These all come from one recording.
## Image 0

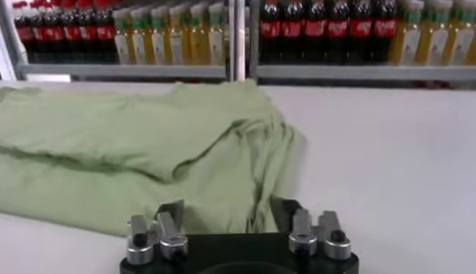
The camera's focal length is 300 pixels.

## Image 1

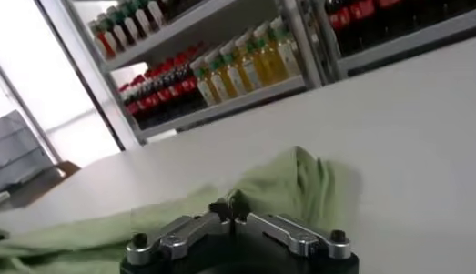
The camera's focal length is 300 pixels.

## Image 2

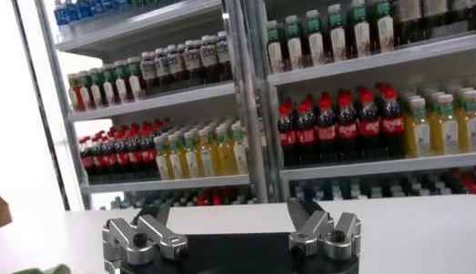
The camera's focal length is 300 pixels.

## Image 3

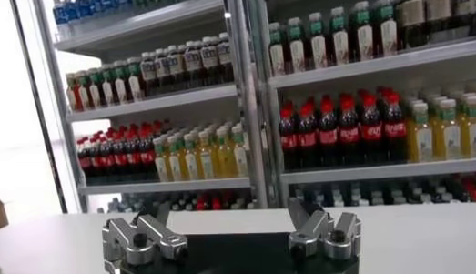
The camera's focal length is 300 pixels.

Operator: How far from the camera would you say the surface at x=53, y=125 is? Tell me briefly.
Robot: Around 225.2 centimetres.
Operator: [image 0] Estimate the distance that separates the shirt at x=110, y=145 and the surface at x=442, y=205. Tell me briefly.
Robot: Roughly 36.3 centimetres.
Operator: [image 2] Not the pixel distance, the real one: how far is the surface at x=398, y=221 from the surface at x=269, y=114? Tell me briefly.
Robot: Around 76.1 centimetres, point to point.
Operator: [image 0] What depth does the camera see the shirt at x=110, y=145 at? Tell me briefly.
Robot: About 37.1 centimetres.
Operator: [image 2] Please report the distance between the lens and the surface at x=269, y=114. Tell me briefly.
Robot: 123.3 centimetres, roughly.
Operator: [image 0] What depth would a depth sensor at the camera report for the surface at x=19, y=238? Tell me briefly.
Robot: Depth: 24.8 centimetres.
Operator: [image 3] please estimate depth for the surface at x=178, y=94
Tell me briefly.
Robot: 120.6 centimetres.
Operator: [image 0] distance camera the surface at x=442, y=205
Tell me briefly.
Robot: Around 28.4 centimetres.
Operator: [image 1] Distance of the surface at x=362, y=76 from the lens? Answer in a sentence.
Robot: It's roughly 52.6 centimetres from the lens.
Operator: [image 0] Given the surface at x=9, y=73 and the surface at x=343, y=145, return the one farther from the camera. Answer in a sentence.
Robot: The surface at x=9, y=73, it's more distant.
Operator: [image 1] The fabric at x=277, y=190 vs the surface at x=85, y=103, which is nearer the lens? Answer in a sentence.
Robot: I'd say the fabric at x=277, y=190.
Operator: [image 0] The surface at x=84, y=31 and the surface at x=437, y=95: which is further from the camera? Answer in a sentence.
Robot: That would be the surface at x=84, y=31.
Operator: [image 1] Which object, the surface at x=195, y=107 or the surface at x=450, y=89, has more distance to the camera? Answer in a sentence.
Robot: The surface at x=195, y=107 is the more distant one.
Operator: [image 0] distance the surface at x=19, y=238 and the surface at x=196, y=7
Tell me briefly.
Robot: Straight line: 96.7 centimetres.
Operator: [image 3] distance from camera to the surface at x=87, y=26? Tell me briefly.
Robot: Somewhere near 136.6 centimetres.
